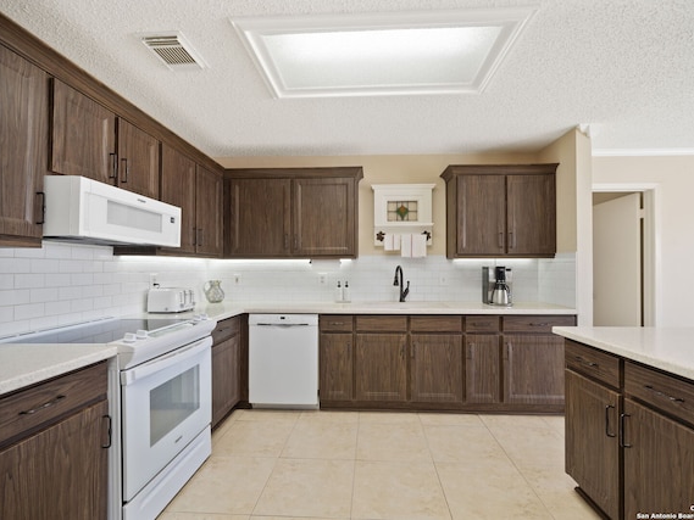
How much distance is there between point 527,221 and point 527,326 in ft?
3.31

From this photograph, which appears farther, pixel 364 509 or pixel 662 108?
pixel 662 108

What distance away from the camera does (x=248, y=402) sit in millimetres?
3311

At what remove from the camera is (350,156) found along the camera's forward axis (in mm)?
3900

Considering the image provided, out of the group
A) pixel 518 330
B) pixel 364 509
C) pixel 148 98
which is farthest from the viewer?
pixel 518 330

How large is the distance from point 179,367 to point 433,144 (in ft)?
9.46

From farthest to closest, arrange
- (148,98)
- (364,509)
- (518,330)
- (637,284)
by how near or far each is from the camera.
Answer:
(637,284)
(518,330)
(148,98)
(364,509)

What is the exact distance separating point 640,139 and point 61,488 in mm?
4701

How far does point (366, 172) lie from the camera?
12.8 ft

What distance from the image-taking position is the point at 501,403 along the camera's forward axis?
316cm

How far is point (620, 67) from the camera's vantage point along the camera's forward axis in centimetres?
214

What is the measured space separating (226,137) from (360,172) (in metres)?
1.29

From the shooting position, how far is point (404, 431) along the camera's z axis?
112 inches

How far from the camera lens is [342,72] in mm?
2294

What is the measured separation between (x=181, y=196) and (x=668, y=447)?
315 cm

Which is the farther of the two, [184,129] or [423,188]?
[423,188]

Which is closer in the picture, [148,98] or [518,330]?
[148,98]

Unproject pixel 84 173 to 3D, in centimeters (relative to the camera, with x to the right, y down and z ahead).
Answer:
(-133, -44, 186)

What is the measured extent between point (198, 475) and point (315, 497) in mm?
773

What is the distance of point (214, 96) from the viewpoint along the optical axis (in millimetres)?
2547

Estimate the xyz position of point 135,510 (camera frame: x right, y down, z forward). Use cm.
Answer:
(-97, 115, 168)

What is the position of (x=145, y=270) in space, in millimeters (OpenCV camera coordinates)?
(-1635, 90, 2977)

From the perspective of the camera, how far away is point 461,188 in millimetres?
3476
